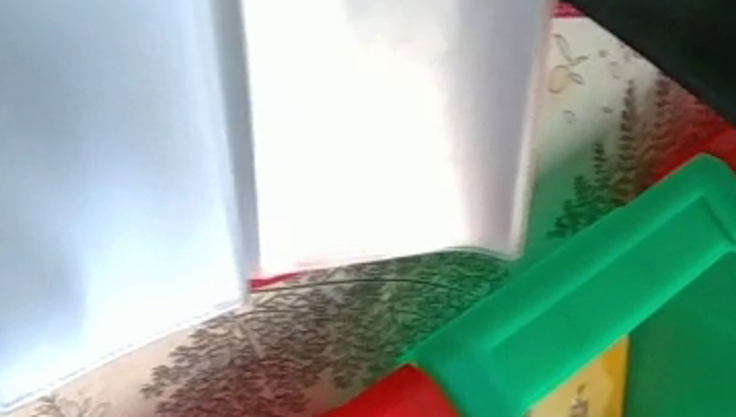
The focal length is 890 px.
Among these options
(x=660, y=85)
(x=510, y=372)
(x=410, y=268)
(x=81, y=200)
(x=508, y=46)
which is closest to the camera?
(x=81, y=200)

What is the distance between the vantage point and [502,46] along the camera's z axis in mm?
184

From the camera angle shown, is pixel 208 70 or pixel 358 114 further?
pixel 358 114

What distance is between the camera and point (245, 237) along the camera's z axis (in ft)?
0.62

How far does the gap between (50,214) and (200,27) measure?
0.04 meters

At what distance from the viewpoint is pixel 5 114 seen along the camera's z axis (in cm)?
14.4

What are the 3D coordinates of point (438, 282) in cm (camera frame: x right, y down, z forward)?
(2.0, 2.2, 25.2)

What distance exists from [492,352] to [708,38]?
0.287 ft

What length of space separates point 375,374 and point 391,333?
13 mm

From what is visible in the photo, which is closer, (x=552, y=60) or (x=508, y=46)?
(x=508, y=46)

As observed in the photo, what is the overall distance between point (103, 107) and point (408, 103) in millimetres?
64

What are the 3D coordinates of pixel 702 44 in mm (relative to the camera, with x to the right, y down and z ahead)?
(73, -35, 196)

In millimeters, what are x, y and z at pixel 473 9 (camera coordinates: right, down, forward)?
(21, -39, 183)

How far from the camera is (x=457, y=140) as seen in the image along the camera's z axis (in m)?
0.20

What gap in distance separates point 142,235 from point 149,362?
1.61 inches

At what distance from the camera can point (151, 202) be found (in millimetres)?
166

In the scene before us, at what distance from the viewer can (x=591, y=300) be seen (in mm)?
233

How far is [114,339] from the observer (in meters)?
0.17

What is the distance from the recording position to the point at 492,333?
0.720 feet

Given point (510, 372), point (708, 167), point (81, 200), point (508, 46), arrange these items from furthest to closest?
point (708, 167)
point (510, 372)
point (508, 46)
point (81, 200)

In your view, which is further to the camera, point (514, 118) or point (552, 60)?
point (552, 60)

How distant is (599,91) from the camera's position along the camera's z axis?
26.8 centimetres

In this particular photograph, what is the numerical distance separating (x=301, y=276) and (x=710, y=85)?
4.07 inches
